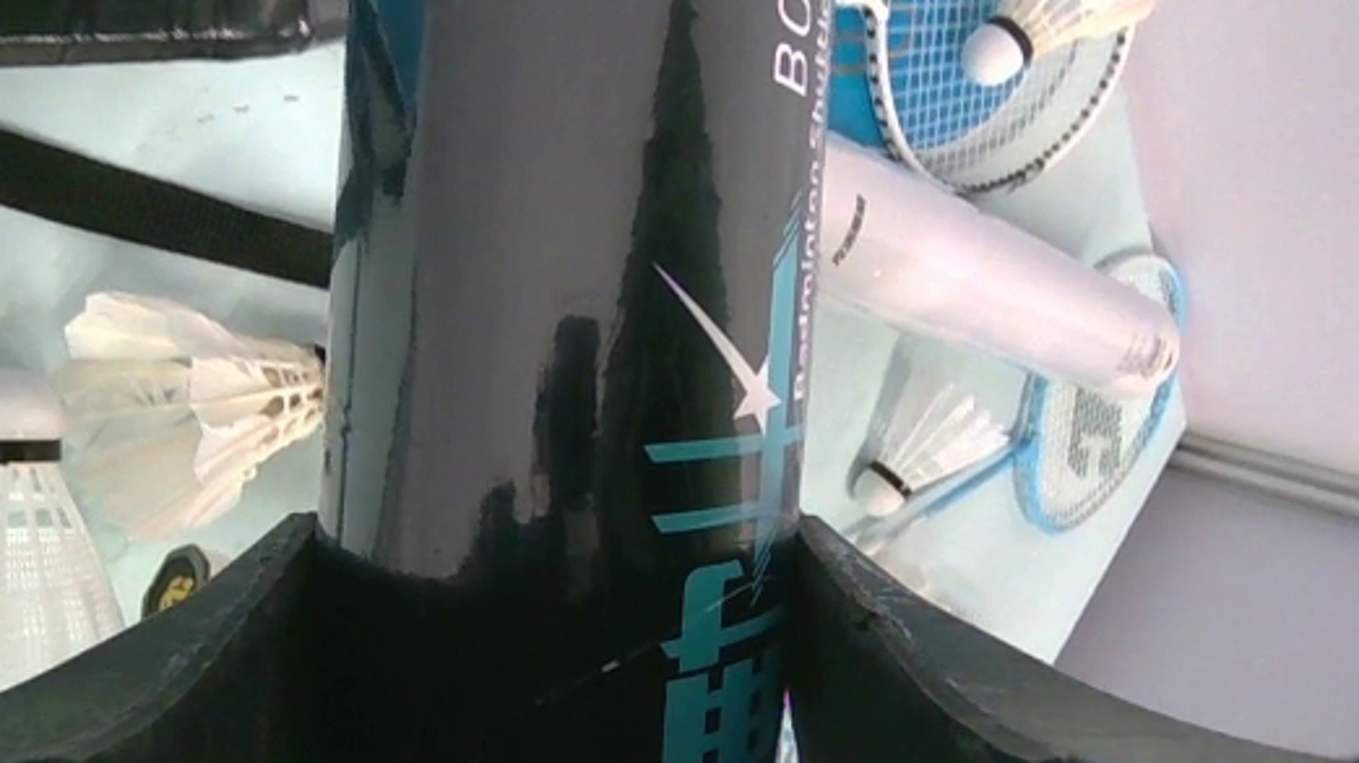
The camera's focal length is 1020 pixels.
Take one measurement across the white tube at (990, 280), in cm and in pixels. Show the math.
True size ≈ 5.6 cm
Edges: (964, 344), (1012, 228)
Apparent size = √((1012 - 964)² + (344 - 228)²) = 126 px
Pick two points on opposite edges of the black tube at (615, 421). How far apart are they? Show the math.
True size ≈ 5.8 cm
Edges: (333, 403), (800, 434)
Apparent size = √((800 - 333)² + (434 - 403)²) = 468 px
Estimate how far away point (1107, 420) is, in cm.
73.7
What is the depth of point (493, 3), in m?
0.111
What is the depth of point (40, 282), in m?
0.266
